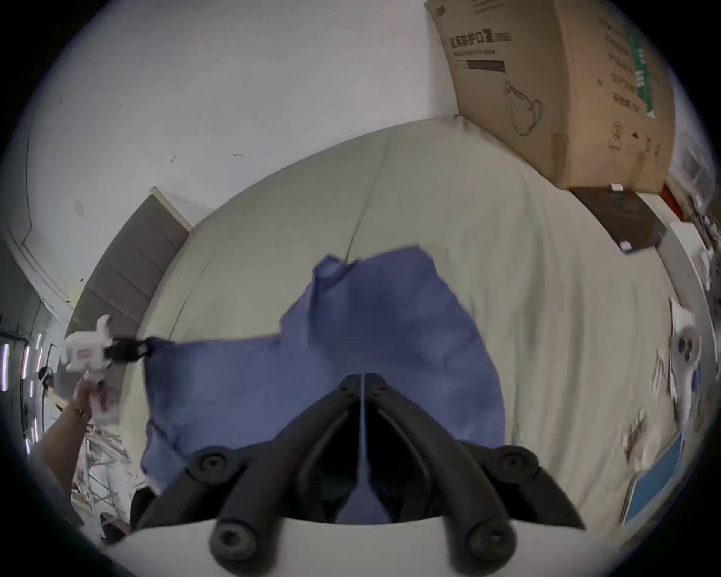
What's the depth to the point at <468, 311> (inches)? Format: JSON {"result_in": 8.2}
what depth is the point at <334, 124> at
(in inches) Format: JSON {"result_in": 26.0}
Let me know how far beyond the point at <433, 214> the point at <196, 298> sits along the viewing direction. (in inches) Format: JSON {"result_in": 5.7}
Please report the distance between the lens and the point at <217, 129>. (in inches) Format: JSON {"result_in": 23.7}
